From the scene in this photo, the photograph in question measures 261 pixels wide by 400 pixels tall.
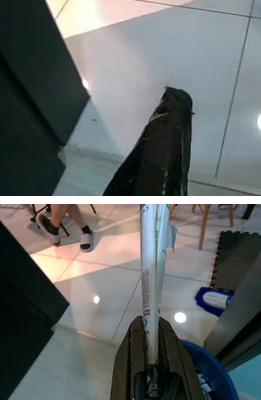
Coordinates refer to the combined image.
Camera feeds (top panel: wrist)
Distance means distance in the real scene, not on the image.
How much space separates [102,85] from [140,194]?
0.907 m

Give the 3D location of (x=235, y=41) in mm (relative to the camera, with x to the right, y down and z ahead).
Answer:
(276, -146, 981)

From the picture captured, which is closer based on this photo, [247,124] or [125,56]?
[247,124]

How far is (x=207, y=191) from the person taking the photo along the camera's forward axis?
0.796 metres

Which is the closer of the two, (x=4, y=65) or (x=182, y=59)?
(x=4, y=65)

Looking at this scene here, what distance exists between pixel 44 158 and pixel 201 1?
0.601m

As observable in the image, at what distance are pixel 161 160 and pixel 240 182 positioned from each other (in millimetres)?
770

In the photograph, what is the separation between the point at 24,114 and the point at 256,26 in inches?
24.76

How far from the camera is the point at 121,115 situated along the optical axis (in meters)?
0.921

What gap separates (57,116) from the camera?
83.9 centimetres

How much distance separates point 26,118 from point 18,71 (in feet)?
0.310

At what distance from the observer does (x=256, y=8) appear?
40.60 inches

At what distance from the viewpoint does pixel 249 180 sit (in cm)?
79.1

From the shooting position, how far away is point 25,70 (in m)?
0.705

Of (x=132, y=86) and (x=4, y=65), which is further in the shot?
(x=132, y=86)

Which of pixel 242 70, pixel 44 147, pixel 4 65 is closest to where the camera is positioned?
pixel 4 65

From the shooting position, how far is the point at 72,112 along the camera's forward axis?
893mm

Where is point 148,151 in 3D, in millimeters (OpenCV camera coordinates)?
(4, 10, 75)

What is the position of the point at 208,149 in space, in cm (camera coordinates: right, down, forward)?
(17.3, 11.3, 84.3)

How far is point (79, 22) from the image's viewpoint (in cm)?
109.5

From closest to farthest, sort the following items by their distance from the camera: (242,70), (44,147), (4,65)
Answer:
(4,65) < (44,147) < (242,70)

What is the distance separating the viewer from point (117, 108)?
0.933 metres

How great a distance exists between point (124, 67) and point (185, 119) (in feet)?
2.953
